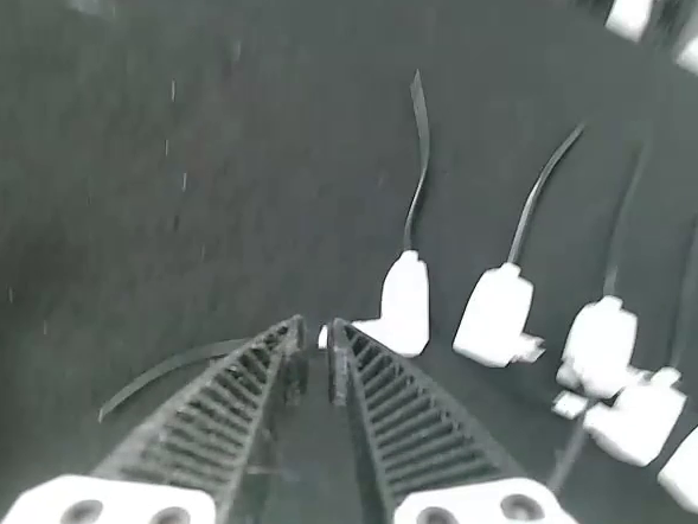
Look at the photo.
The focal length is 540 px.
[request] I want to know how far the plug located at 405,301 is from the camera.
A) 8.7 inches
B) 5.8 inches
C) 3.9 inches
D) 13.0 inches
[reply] D
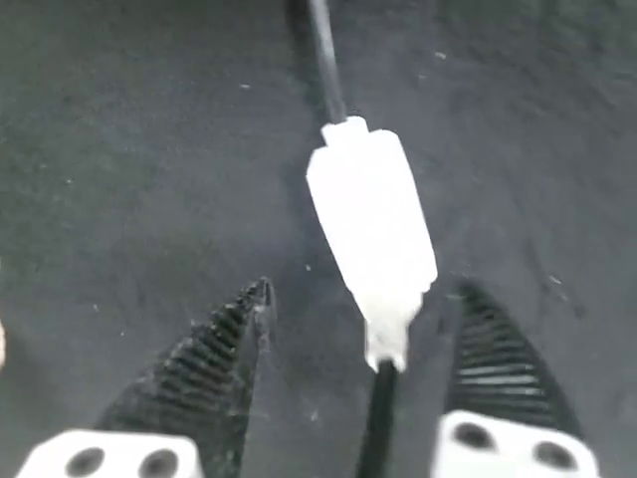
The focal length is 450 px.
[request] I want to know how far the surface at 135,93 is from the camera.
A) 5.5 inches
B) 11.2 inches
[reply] A
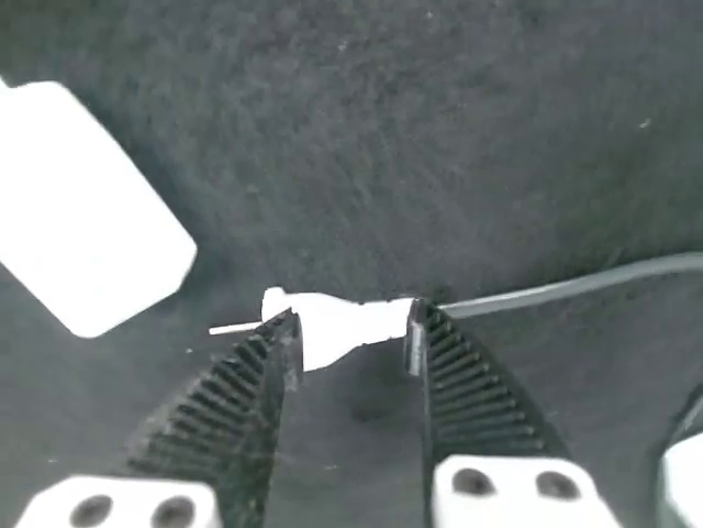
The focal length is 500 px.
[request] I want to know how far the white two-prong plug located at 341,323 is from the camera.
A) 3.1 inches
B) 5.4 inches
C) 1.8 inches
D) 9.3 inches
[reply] B
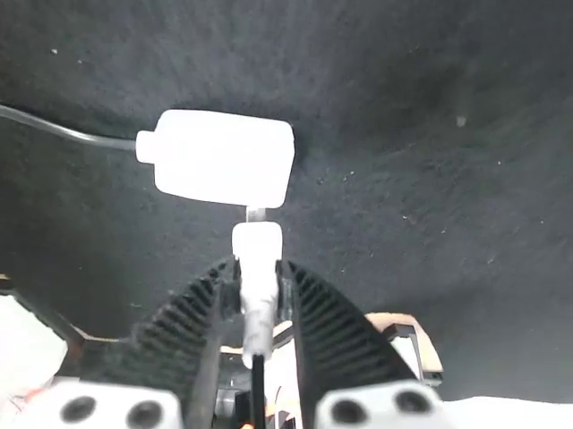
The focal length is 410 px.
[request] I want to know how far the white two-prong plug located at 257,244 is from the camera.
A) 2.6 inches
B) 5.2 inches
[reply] B
